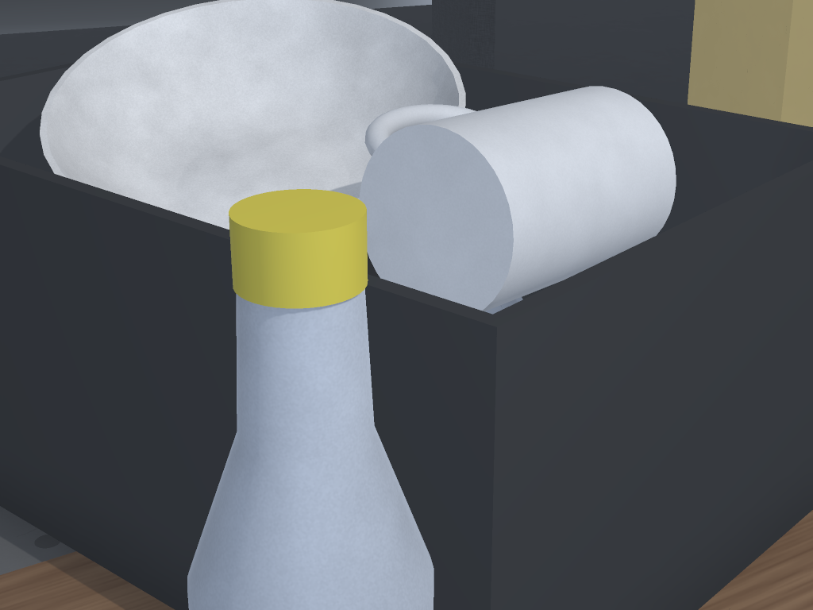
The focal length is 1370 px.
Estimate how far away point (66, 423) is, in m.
0.569
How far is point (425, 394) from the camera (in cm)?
42.0
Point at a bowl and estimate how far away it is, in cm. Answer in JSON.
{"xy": [238, 102], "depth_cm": 67.9}
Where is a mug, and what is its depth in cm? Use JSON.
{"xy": [512, 192], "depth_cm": 47.8}
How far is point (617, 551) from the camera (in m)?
0.485
